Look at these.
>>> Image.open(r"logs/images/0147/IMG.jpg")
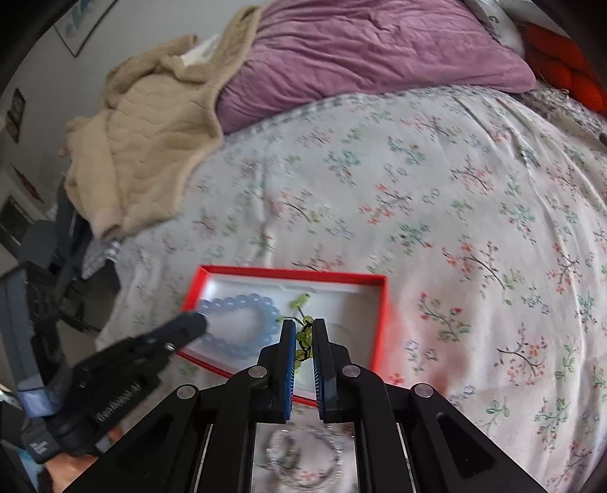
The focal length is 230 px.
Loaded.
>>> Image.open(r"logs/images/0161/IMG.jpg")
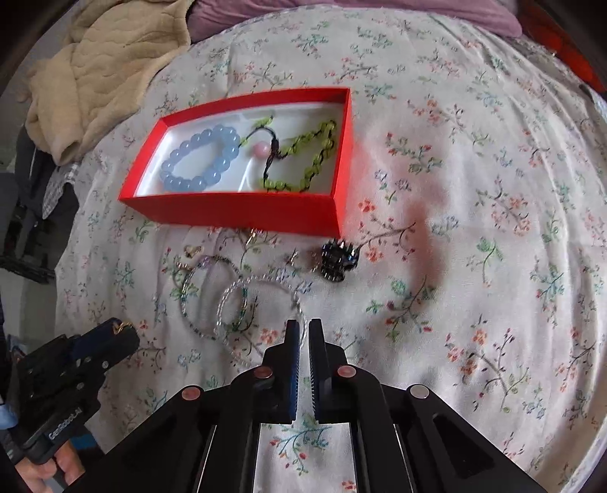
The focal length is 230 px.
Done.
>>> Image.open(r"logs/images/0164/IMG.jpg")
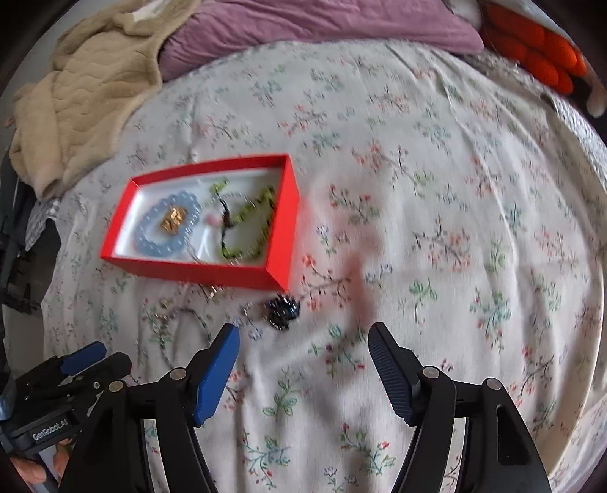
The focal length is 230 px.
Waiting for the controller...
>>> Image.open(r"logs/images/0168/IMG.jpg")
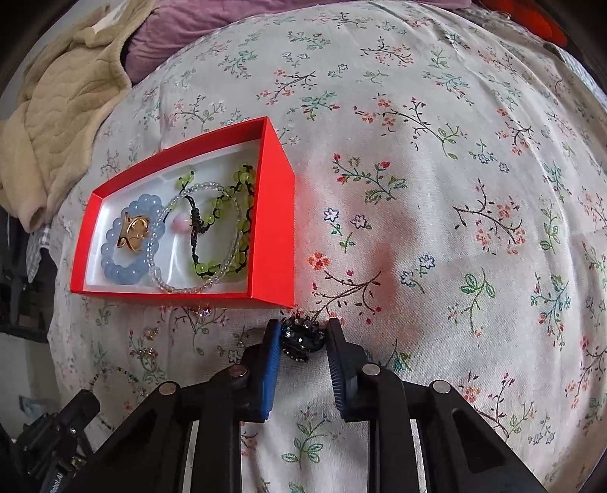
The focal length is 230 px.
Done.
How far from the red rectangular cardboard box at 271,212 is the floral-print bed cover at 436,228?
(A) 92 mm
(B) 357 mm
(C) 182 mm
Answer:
A
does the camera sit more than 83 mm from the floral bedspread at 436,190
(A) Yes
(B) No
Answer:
A
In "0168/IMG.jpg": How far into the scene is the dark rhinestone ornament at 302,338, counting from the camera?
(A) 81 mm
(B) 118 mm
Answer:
B
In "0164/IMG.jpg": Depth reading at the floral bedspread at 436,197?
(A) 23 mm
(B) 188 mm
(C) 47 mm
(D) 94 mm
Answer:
B
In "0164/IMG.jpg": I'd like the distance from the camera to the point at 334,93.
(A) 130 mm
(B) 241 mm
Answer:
B
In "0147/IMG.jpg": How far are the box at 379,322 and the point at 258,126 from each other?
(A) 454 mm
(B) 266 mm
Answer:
A
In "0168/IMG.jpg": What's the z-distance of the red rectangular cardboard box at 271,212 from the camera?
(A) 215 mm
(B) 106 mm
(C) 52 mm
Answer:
B
